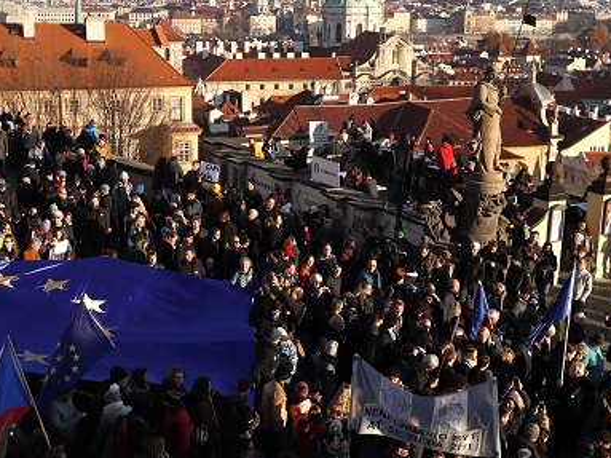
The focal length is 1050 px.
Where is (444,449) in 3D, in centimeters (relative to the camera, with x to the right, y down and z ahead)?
(115, 183, 870)

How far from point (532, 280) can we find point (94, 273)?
6.08 m

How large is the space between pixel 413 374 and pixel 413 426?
4.94 ft

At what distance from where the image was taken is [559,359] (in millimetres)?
11735

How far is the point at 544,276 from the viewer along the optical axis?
15.5m

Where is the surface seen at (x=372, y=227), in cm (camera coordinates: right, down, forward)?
(116, -2, 1829)

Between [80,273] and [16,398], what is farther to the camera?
[80,273]

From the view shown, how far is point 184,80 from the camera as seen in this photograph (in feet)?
215

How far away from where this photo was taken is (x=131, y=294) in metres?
13.1

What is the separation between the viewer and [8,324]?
12.0 meters

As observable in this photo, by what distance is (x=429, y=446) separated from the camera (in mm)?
8745

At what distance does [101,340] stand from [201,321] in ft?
9.67

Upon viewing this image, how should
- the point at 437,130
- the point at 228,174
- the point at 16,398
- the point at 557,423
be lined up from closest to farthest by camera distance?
the point at 16,398 < the point at 557,423 < the point at 228,174 < the point at 437,130

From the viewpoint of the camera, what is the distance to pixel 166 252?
49.8ft

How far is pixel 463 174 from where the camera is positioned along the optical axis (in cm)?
1803

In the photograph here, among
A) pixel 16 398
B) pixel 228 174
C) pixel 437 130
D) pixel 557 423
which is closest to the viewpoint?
pixel 16 398

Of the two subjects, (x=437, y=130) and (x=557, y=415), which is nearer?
(x=557, y=415)

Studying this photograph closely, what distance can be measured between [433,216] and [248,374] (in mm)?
6100

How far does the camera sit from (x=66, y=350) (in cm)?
946

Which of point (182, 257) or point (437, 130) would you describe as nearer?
point (182, 257)

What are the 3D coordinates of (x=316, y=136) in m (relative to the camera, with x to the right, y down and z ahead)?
(0.25, -2.14, 24.53)

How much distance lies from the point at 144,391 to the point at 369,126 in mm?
15872

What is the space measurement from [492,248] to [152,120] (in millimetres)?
46051
